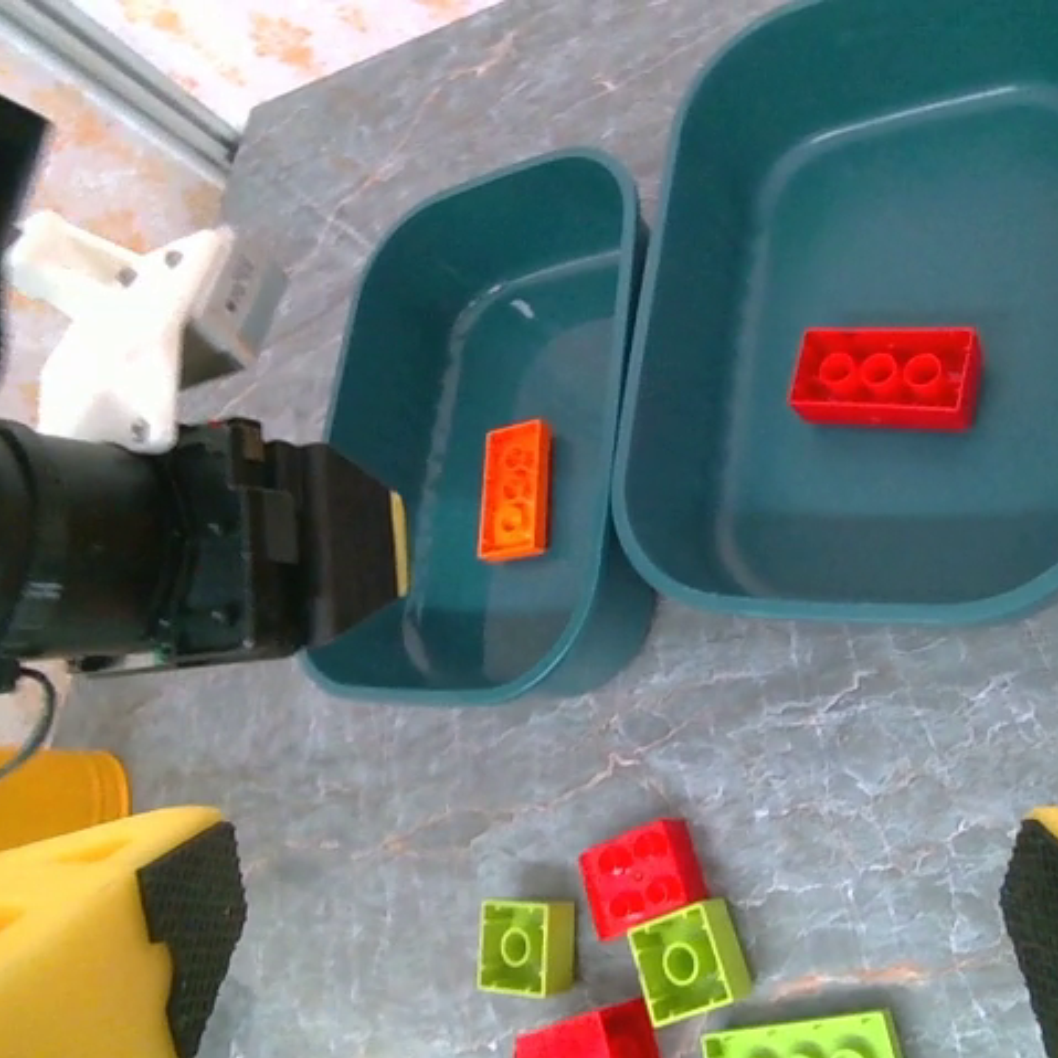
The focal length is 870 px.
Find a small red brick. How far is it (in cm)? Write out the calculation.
Pixel: (643, 873)
Edge pixels: (588, 900), (695, 852)
Size in pixels = √((695 − 588)² + (900 − 852)²) = 117 px
Actual size ≈ 4.4 cm
Depth = focal length × actual size / size in pixels = 870 × 4.4 / 117 = 32.7 cm
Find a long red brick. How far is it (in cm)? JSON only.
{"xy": [886, 376], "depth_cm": 32.0}
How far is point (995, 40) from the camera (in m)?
0.318
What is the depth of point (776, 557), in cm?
33.8
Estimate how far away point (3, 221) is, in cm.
16.0
